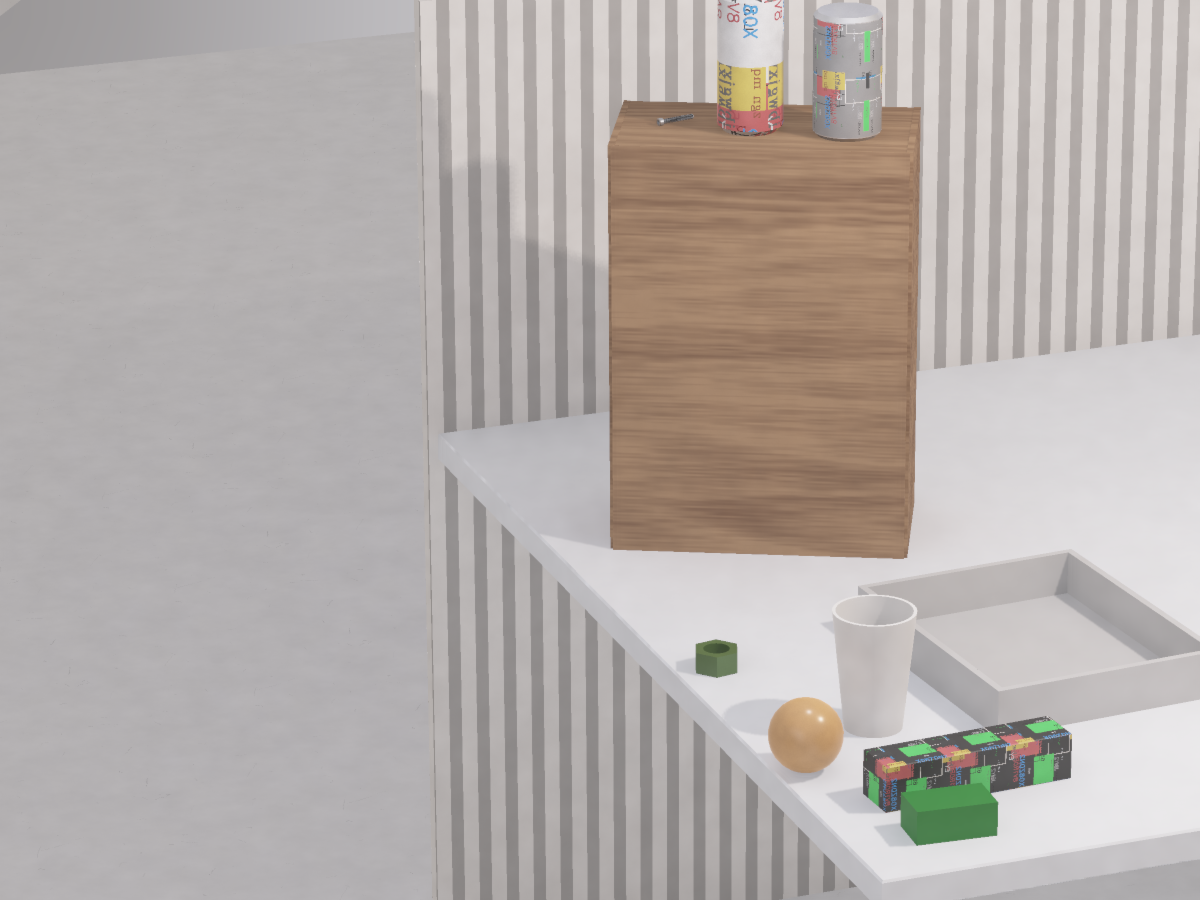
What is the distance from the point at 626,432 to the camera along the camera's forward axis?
15.751 feet

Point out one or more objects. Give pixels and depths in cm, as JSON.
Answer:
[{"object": "nut", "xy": [716, 658], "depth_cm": 453.2}, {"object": "can", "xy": [847, 71], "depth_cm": 468.4}]

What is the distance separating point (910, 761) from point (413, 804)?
1575 millimetres

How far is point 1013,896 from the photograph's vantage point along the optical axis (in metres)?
5.497

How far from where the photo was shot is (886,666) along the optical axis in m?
4.376

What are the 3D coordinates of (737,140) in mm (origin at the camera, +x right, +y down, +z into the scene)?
(131, -296, 4720)

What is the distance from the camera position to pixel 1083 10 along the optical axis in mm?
5265

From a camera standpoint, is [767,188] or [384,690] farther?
[384,690]

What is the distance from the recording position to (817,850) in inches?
216.15

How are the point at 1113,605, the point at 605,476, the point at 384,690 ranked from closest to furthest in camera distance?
the point at 1113,605 → the point at 605,476 → the point at 384,690

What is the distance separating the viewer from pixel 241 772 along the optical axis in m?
5.832

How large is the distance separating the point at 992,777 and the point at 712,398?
0.639 meters

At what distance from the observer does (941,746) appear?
14.044 feet

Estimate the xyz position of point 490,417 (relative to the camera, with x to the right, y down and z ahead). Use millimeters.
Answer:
(-115, -34, 5176)

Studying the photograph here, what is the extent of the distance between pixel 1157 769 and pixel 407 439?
2.696m

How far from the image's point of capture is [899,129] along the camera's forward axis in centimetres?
475.1

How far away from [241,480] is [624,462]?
201.3cm
